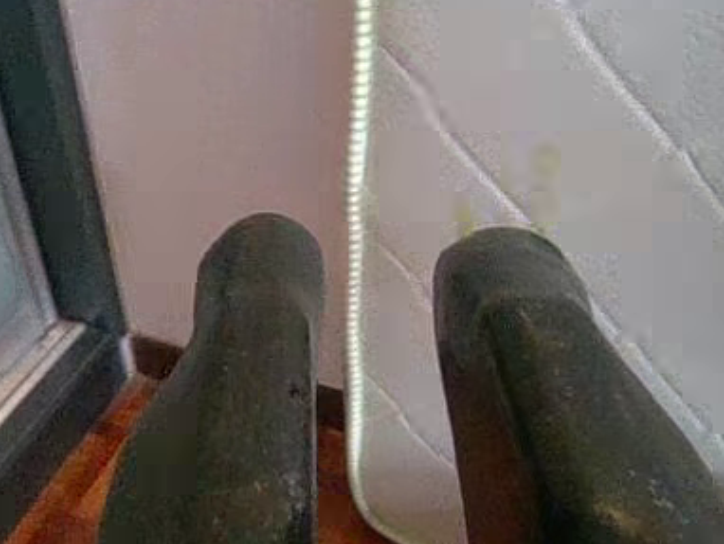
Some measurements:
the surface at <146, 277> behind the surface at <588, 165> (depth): 16.5 inches
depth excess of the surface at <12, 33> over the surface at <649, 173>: 8.5 inches
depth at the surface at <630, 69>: 16.8 inches
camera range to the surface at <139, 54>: 27.2 inches
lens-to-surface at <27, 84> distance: 28.1 inches
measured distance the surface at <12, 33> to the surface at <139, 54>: 4.7 inches
